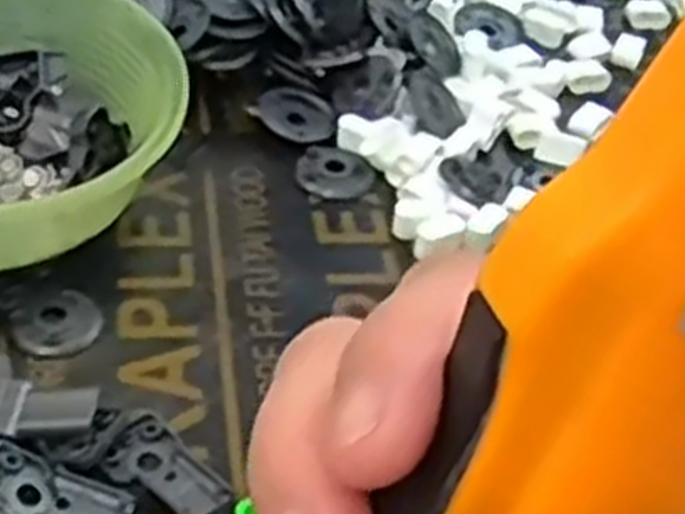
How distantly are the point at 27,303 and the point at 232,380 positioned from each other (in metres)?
0.099

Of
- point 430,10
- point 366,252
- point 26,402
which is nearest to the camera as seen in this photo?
point 26,402

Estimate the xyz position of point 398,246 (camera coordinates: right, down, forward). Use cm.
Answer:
(2.7, -0.5, 59.5)

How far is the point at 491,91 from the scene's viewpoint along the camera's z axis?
2.247 feet

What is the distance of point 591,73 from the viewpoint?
71.0cm

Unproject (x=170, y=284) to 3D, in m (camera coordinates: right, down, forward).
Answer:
(-0.080, 0.013, 0.561)

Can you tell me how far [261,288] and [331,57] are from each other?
0.168m

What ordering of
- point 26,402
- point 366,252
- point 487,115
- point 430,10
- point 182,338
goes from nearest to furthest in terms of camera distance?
point 26,402, point 182,338, point 366,252, point 487,115, point 430,10

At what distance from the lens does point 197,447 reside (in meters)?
0.487

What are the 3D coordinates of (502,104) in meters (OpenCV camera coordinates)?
(0.088, -0.084, 0.676)

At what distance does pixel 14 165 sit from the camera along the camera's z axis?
0.574 m

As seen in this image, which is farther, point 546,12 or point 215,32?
point 546,12

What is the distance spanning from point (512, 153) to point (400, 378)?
0.520 metres

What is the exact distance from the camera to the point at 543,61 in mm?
708

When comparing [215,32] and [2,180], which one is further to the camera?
[215,32]

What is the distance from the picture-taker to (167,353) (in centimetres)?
52.6

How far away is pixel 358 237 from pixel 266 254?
0.050m

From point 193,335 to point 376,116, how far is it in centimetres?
19.0

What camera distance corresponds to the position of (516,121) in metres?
0.677

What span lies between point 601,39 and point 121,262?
1.109 ft

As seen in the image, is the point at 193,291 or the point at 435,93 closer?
the point at 193,291

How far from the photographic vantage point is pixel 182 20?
2.161 ft

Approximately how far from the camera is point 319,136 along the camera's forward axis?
64.8 centimetres
